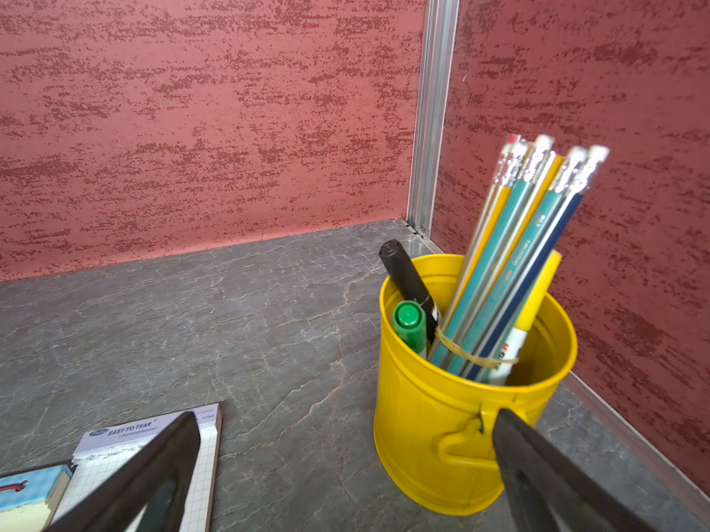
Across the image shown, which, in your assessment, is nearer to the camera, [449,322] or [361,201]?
[449,322]

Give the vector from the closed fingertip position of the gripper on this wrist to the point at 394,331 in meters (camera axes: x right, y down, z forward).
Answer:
(0.022, -0.020, 0.046)

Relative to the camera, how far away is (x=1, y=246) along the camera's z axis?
14.77 inches

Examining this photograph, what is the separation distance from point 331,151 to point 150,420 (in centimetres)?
38.6

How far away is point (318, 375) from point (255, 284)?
15.4 cm

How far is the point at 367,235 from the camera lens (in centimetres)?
47.1

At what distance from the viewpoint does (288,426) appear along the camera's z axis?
0.741ft

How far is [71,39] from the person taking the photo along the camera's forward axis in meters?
0.304

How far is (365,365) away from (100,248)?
42.1cm

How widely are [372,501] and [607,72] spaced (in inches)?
13.86

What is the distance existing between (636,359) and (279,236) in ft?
1.487

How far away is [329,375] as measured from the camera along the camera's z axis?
0.262m

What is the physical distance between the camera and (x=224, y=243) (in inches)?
18.76

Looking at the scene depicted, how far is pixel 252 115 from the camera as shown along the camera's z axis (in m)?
0.400

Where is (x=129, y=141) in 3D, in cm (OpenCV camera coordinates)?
(-29.0, -14.9, 36.5)

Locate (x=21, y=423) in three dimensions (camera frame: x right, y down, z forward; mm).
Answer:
(-261, 115, 222)

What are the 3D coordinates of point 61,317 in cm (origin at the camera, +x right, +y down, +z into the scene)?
(-32.7, 5.3, 31.6)

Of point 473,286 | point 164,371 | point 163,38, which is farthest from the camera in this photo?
point 163,38

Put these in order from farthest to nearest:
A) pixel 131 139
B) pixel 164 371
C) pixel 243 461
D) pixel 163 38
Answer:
pixel 131 139
pixel 163 38
pixel 164 371
pixel 243 461

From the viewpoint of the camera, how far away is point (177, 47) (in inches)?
13.31

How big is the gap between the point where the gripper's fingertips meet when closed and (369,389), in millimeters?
164

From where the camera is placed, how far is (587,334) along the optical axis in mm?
306

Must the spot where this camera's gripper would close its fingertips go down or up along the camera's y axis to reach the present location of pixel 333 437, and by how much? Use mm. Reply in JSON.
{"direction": "down", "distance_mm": 68}

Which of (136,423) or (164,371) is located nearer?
(136,423)

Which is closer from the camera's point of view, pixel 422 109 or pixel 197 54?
pixel 197 54

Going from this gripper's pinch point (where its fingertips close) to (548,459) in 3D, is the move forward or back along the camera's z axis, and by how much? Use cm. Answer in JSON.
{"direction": "back", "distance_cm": 2.1}

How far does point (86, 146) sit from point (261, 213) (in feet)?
0.748
